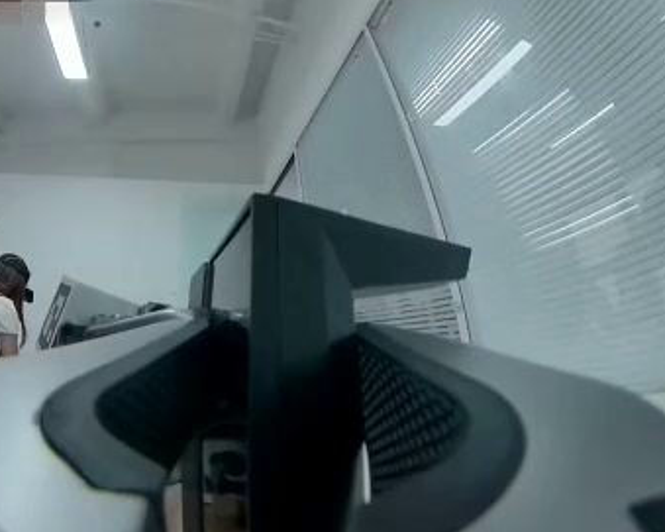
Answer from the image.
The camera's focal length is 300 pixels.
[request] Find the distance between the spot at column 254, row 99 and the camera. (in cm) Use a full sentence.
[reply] From the lens, the spot at column 254, row 99 is about 280.8 cm away.
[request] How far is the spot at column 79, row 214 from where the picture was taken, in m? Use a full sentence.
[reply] Seen from the camera, the spot at column 79, row 214 lies at a depth of 2.159 m.
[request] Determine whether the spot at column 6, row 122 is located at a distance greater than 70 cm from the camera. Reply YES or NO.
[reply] YES
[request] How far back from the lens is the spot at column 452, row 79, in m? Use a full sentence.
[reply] Along the camera's viewing axis, the spot at column 452, row 79 is 0.829 m out.
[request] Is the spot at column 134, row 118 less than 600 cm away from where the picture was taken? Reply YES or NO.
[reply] YES
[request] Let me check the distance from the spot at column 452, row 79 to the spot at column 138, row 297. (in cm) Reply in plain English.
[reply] Straight-line distance, the spot at column 452, row 79 to the spot at column 138, row 297: 271.2 cm.
